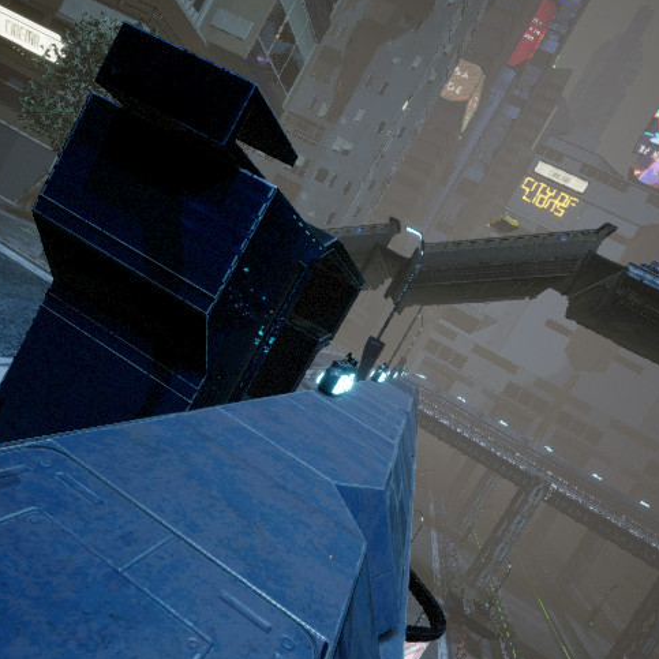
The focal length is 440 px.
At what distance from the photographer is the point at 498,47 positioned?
65451mm

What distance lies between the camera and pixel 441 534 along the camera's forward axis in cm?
4769

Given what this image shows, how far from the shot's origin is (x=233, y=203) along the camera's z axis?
3.19m

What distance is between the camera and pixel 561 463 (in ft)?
166

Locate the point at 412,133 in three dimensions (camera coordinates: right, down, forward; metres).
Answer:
(8.35, -19.41, 44.98)

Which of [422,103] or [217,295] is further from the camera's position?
[422,103]

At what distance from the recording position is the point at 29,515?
115cm

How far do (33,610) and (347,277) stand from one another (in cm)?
692

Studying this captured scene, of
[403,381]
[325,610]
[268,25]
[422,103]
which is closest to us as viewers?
[325,610]

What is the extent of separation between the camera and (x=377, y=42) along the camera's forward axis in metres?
42.1

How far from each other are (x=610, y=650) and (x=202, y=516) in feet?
173

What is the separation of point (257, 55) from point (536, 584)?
58.9m

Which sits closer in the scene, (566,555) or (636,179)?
(566,555)

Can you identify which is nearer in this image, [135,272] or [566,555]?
[135,272]

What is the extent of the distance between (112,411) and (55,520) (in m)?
2.85

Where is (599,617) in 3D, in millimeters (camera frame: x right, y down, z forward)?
(32057, 34264, 48947)

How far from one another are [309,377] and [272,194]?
17174 millimetres

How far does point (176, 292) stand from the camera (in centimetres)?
322

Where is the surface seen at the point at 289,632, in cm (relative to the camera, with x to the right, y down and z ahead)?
(-12, 89, 122)

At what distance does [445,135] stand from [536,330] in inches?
1419

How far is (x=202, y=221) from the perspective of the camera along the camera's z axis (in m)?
3.23

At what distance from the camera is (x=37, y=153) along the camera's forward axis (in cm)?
2157

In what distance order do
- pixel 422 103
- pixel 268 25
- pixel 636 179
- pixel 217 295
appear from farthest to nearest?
pixel 636 179 > pixel 422 103 > pixel 268 25 > pixel 217 295
